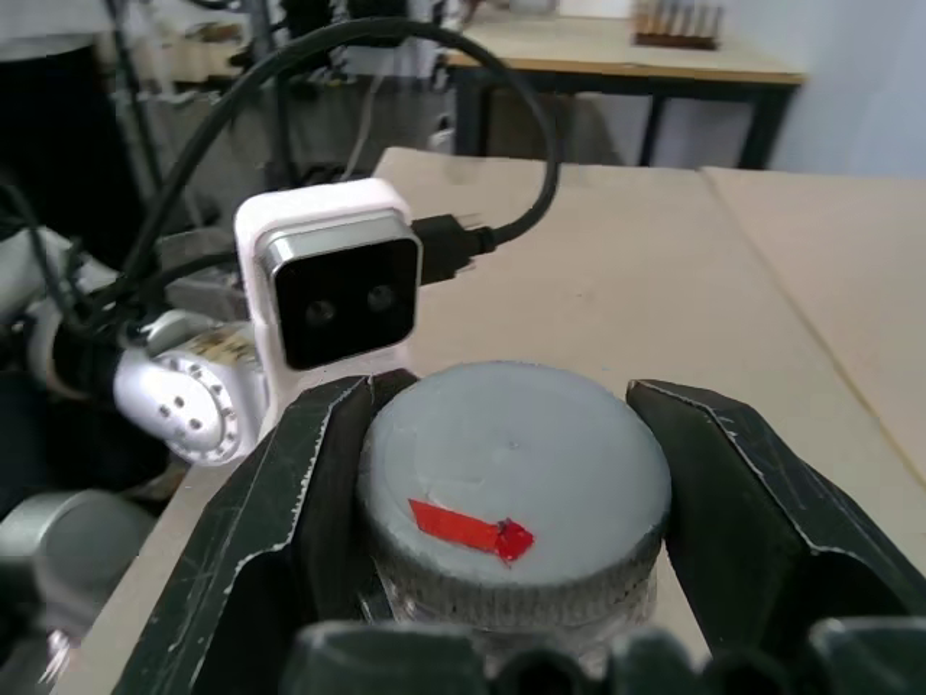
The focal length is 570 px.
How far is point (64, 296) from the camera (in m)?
0.267
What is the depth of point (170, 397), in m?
0.248
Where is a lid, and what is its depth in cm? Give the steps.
Pixel: (514, 485)
Opposite edges: (359, 494), (669, 494)
Apparent size = 669 - 359 = 310 px
Physical size ≈ 4.2 cm
Distance = focal length * physical size / apparent size = 570 * 4.2 / 310 = 7.7 cm
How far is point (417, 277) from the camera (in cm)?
16.2
